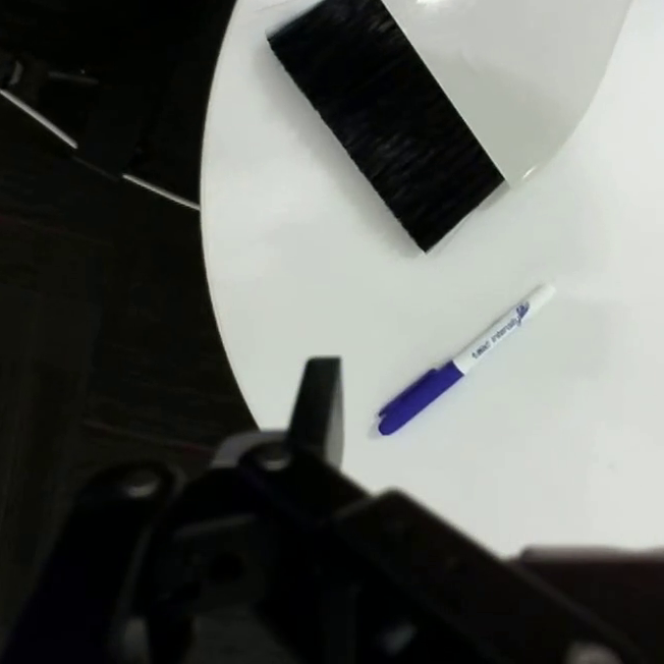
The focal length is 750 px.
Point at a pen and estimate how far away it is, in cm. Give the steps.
Pixel: (442, 377)
Opposite edges: (378, 428), (553, 288)
Apparent size = sqrt((553 - 378)^2 + (428 - 288)^2) = 224 px
Physical size ≈ 13.5 cm
Depth = focal length * physical size / apparent size = 750 * 13.5 / 224 = 45.2 cm
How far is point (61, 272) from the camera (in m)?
1.180
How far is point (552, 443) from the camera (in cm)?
47.7
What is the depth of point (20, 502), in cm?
126.0
